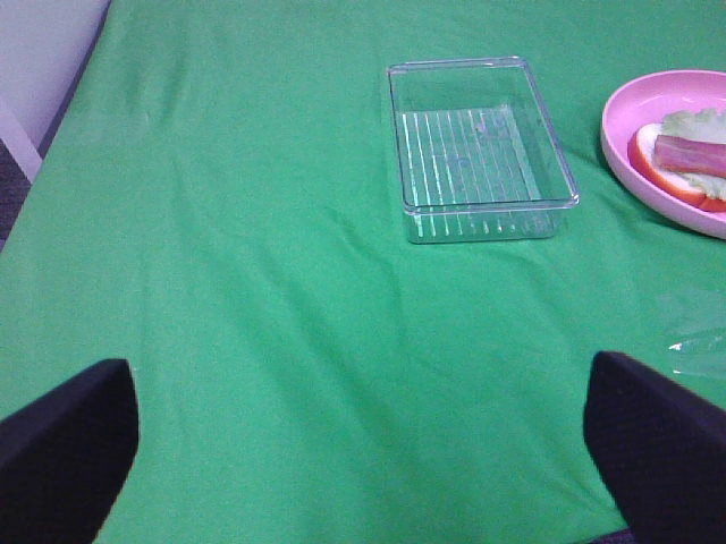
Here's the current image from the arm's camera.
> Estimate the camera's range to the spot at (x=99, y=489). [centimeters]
roughly 10.4 centimeters
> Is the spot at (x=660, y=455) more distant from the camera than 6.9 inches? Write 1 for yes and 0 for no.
0
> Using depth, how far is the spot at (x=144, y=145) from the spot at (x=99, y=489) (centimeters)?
roughly 48.8 centimeters
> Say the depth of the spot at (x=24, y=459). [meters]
roughly 0.082 meters
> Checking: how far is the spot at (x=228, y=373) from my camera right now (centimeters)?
roughly 39.0 centimeters
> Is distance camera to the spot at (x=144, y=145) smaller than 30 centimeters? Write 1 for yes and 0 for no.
0
